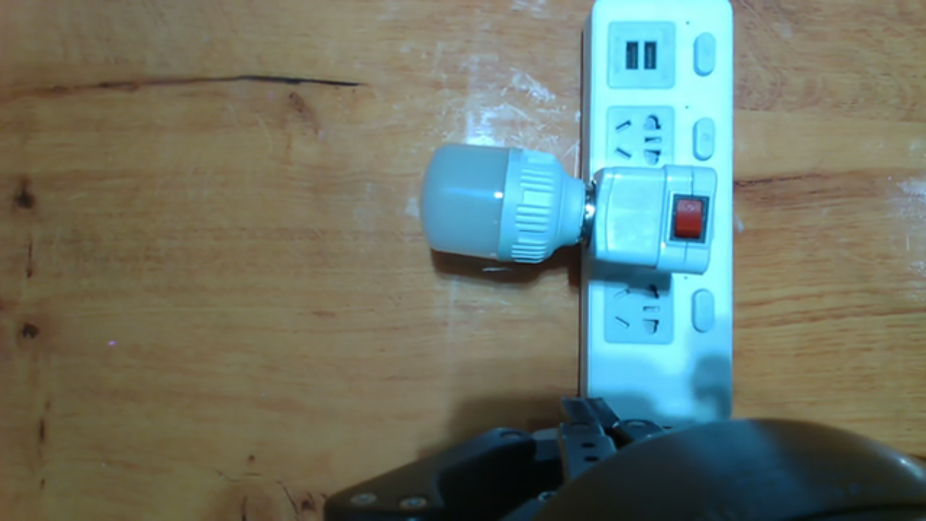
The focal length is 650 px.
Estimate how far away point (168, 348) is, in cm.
35.8
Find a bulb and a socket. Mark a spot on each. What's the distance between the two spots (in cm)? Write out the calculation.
Bulb: pixel (499, 204), depth ≈ 26.6 cm
Socket: pixel (653, 65), depth ≈ 32.4 cm
Difference in the image plane ≈ 10.7 cm
Depth difference = 32.4 − 26.6 = 5.8 cm
Total distance = √(difference in the image plane² + depth difference²) = √(10.7² + 5.8²) = 12.2 cm
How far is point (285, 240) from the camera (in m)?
0.358
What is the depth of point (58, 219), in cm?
36.2
